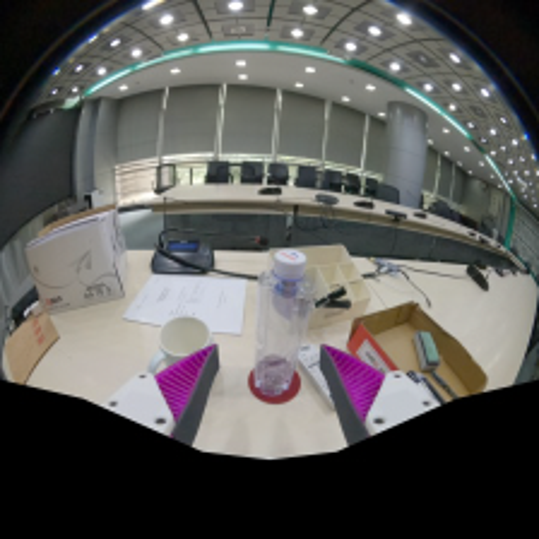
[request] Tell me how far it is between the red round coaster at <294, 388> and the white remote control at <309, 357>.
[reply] Approx. 2.5 inches.
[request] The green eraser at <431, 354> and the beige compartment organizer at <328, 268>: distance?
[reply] Approx. 13.2 inches.
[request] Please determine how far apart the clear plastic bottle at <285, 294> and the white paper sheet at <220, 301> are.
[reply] Approx. 13.1 inches.
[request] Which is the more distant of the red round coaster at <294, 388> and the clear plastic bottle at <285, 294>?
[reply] The red round coaster.
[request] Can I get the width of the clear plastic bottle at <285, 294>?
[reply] Approx. 2.0 inches.
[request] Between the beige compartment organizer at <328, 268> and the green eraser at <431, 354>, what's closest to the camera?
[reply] The green eraser.
